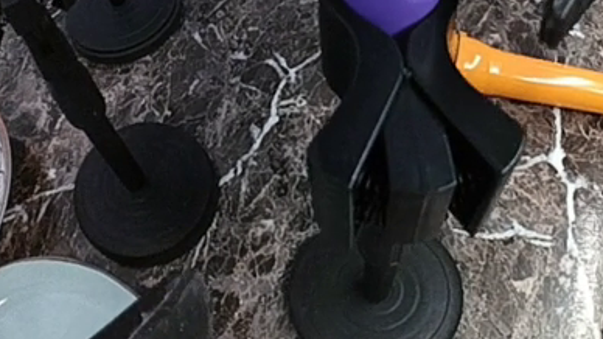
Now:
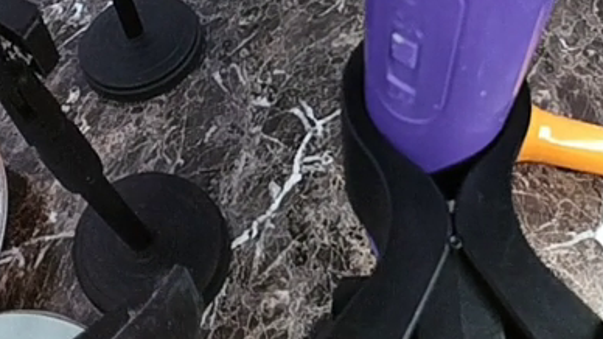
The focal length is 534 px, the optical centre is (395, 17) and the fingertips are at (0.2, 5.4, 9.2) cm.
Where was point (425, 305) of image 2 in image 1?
[387, 112]
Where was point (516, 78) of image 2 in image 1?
out of view
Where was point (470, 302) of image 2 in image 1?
[420, 114]
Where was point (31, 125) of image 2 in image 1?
[48, 60]
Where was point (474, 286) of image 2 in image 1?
[423, 103]
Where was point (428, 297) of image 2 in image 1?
[389, 106]
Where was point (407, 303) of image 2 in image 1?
[374, 110]
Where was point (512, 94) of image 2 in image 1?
out of view
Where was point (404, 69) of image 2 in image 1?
out of view
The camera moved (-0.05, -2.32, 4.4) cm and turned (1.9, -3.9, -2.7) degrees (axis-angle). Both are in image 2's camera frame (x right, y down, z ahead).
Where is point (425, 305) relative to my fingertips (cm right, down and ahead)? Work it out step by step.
Match in image 1: (387, 112)
Lens distortion: too large to triangulate
Estimated depth ~ 8.6 cm
Right of the camera ~ 0.5 cm
Down from the camera ~ 5.1 cm
Offset = (right, down, depth) - fingertips = (0.5, 5.1, 8.6) - (0.2, 5.4, 9.2) = (0.3, -0.3, -0.6) cm
Between the fingers? yes
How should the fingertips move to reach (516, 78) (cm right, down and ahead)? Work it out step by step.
Match in image 1: out of view, so can't triangulate
Estimated depth ~ 9.8 cm
Right of the camera = (x - centre x) * depth / focal length = (516 - 395) * 9.8 / 534 = 2.2 cm
Down from the camera = (y - centre y) * depth / focal length = (78 - 17) * 9.8 / 534 = 1.1 cm
Offset = (right, down, depth) - fingertips = (2.2, 1.1, 9.8) - (0.2, 5.4, 9.2) = (2.0, -4.3, 0.6) cm
Between the fingers? no
